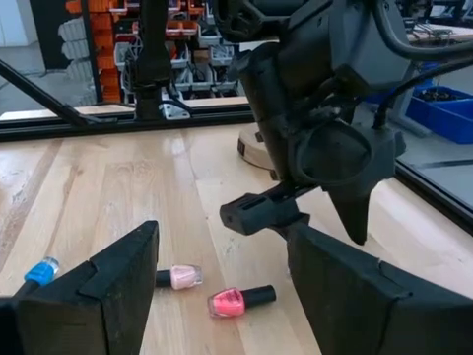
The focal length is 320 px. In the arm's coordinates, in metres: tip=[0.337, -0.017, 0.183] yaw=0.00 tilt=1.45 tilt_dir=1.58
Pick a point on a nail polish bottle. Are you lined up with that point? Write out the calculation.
Nail polish bottle: pixel (229, 302)
Going straight down, the gripper lands: below the picture
Gap right in the picture ≈ 0.016 m
Gap up in the picture ≈ 0.112 m
Picture right, in the arm's axes = (cos(yaw), sin(yaw)) = (cos(0.00), sin(0.00)) = (1.000, 0.000)
Picture up, in the arm's axes = (-sin(yaw), cos(yaw)) = (0.000, 1.000)
Move = gap right * picture right + gap up * picture up = 0.016 * (1.000, 0.000) + 0.112 * (0.000, 1.000) = (0.016, 0.112) m
New position = tip + move = (0.337, -0.017) + (0.016, 0.112) = (0.353, 0.095) m
Length of the move = sqrt(0.016^2 + 0.112^2) = 0.113 m
Lined up (within 0.02 m)? 0.113 >= 0.02, so no
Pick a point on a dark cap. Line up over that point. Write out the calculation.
Dark cap: pixel (261, 295)
Going straight down, the gripper lands: below the picture
Gap right in the picture ≈ 0.047 m
Gap up in the picture ≈ 0.120 m
Picture right, in the arm's axes = (cos(yaw), sin(yaw)) = (cos(0.00), sin(0.00)) = (1.000, 0.000)
Picture up, in the arm's axes = (-sin(yaw), cos(yaw)) = (0.000, 1.000)
Move = gap right * picture right + gap up * picture up = 0.047 * (1.000, 0.000) + 0.120 * (0.000, 1.000) = (0.047, 0.120) m
New position = tip + move = (0.337, -0.017) + (0.047, 0.120) = (0.384, 0.103) m
Length of the move = sqrt(0.047^2 + 0.120^2) = 0.129 m
Already lined up (within 0.02 m)? 0.129 >= 0.02, so no
